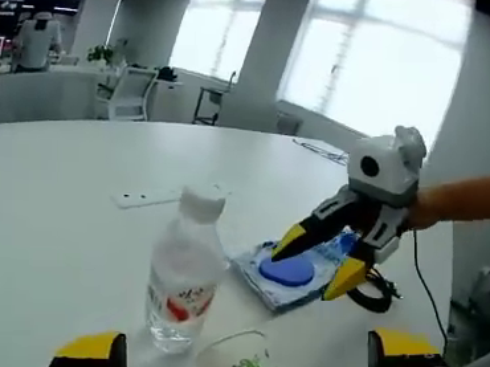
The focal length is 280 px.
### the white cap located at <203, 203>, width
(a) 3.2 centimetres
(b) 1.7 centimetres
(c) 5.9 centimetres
a

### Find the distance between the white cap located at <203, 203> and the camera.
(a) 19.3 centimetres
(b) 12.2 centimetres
a

